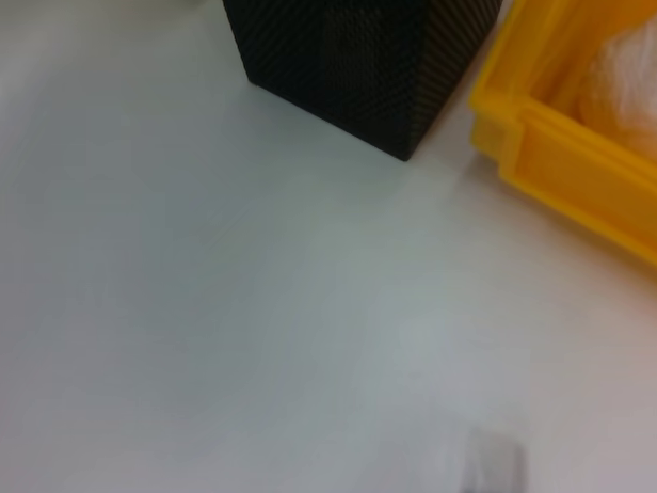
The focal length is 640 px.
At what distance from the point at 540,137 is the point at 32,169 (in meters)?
0.183

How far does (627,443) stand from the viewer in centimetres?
20.3

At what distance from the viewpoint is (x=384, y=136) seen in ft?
0.744

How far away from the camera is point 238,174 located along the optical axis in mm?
241

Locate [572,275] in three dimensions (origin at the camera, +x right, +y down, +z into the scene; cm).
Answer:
(8.3, 1.0, 22.1)

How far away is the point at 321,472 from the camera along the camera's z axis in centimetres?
20.7

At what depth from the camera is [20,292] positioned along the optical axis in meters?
0.232

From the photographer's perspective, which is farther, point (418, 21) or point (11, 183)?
point (11, 183)

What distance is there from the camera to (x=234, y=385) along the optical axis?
21.7 cm

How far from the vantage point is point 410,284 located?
0.224 metres

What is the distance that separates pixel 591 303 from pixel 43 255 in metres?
0.193

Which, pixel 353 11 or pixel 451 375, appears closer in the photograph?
pixel 353 11

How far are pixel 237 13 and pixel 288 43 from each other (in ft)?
0.063

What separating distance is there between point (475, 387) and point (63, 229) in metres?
0.156

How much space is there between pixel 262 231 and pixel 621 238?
0.387ft

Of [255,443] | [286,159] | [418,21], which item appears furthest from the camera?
[286,159]

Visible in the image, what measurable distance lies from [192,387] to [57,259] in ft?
0.228

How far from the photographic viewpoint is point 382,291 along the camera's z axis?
0.733 ft

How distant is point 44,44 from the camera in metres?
0.264

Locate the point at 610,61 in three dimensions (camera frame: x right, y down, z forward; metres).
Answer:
(0.087, -0.057, 0.200)

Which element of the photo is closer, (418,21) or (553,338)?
(418,21)

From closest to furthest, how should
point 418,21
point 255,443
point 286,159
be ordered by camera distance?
point 418,21 → point 255,443 → point 286,159

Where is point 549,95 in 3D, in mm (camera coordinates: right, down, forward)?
(74, -50, 216)
